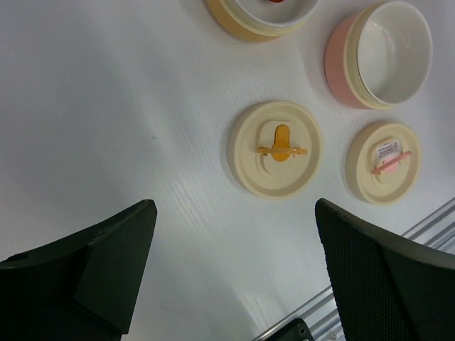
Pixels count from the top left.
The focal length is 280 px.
In the pointing direction, the distance still to close between the jaws and the pink tier near (338, 64) is 20.9cm.
With respect to the fingers, the yellow lunch box tier near (250, 26) is located on the right.
The Euclidean distance from the gripper fingertips to the orange handle near (276, 150) is 15.5cm.
To be level with the yellow lunch box tier near (250, 26), the gripper must still advance 18.4cm.
The pink handle near (395, 160) lies roughly 28.8cm from the fingertips.
